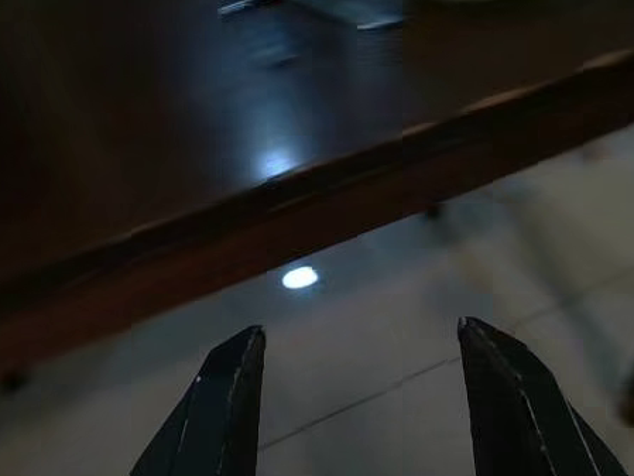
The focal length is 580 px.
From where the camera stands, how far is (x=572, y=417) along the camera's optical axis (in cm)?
7.7

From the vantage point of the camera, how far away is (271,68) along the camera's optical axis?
342 millimetres

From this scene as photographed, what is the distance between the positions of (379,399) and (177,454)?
0.883m

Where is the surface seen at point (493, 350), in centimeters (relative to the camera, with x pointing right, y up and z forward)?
(2.8, -1.8, 9.2)

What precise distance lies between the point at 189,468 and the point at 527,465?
0.146ft

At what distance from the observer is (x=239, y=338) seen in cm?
11.1

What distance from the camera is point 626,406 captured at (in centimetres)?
82.3

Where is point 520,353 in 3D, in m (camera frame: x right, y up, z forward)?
(0.032, -0.018, 0.090)

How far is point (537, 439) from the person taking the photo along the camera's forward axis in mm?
75

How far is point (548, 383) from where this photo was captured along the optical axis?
83 millimetres

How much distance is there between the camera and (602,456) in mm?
73

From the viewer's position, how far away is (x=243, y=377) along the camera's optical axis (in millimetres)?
90

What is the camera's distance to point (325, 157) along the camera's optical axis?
10.72 inches

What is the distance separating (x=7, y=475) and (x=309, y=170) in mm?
906

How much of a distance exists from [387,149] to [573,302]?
2.978ft

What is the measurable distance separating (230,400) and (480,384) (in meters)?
0.042

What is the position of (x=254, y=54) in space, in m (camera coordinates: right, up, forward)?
(-0.038, 0.112, 0.359)
